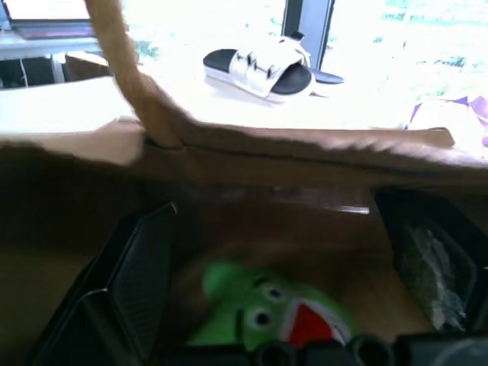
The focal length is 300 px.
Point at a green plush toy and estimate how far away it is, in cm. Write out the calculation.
Position in the image: (260, 308)
Opposite edges: (209, 304), (348, 316)
Span in the image = sqrt((348 - 209)^2 + (316 - 304)^2) = 140 px
Real span: about 5.5 cm
Distance from the camera = focal length * real span / span in the image = 300 * 5.5 / 140 = 11.8 cm
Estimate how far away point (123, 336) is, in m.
0.064
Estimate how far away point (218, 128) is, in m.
0.067
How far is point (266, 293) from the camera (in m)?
0.135
